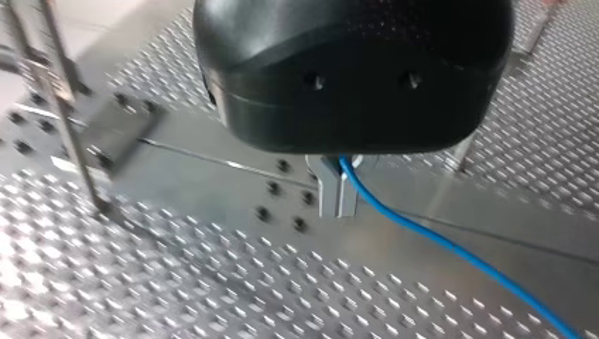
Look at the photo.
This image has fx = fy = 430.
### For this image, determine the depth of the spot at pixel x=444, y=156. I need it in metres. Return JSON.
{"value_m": 0.426}

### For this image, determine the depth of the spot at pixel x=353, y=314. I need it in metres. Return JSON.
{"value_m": 0.295}

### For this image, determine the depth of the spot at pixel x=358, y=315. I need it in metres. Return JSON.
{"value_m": 0.295}

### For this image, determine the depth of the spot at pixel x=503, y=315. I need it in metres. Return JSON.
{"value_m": 0.310}

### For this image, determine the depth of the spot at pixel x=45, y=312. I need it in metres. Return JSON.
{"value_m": 0.271}

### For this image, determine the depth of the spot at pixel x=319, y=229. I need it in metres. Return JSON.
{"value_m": 0.343}

